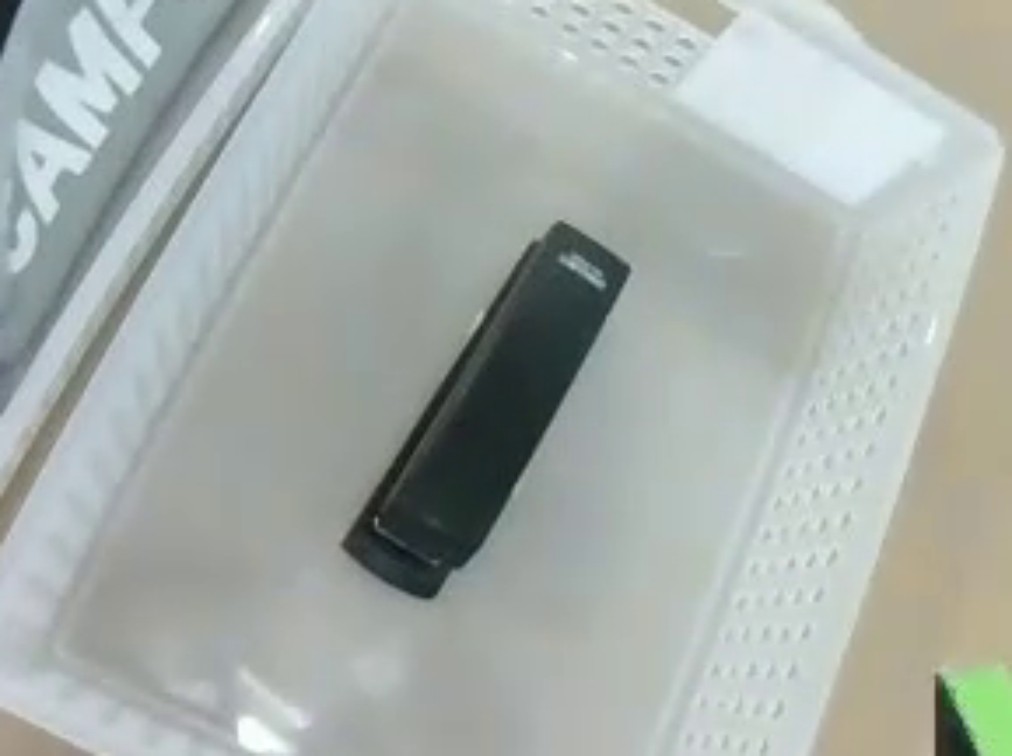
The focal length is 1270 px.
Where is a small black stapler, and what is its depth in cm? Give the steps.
Position in the image: (488, 407)
Edges: (387, 583), (596, 244)
Size in the image = √((596 - 387)² + (583 - 244)²) = 398 px
Actual size ≈ 12.0 cm
Distance from the camera = focal length × actual size / size in the image = 1270 × 12.0 / 398 = 38.3 cm
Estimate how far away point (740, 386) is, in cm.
43.3
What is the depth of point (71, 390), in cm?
36.0
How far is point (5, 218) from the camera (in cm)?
30.4
